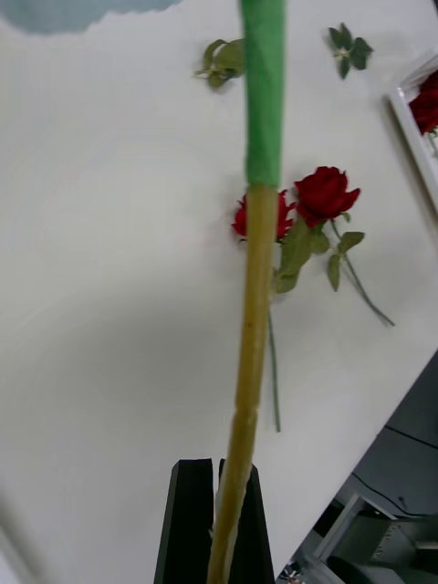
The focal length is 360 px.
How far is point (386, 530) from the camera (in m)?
0.657
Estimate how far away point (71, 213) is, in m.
0.363
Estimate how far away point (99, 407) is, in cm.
35.2
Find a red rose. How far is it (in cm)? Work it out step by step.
Position in the image: (326, 193)
Edge pixels: (297, 211), (347, 179)
Size in the image = √((347 - 297)² + (211 - 179)²) = 59 px
True size ≈ 8.2 cm
Depth = focal length · true size / size in the image = 360 · 8.2 / 59 = 50.0 cm
